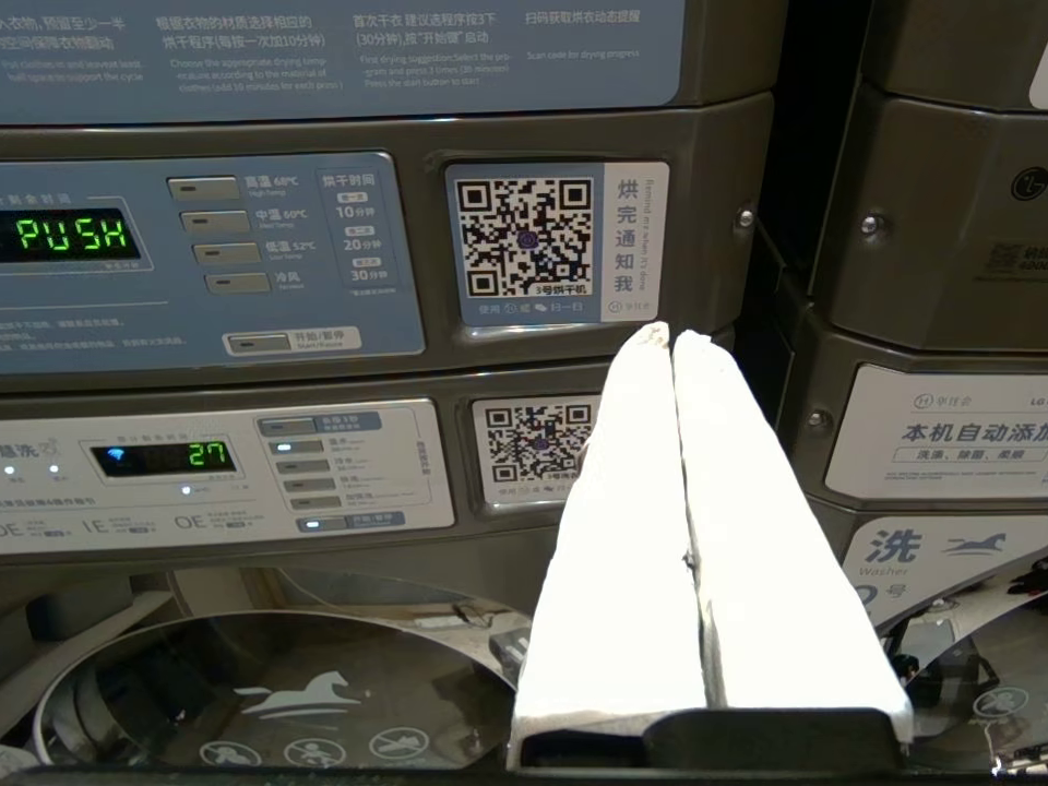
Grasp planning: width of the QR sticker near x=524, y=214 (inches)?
2.5 inches
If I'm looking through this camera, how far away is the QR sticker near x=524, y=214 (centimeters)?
32.9 centimeters
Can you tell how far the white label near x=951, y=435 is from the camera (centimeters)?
44.1 centimeters
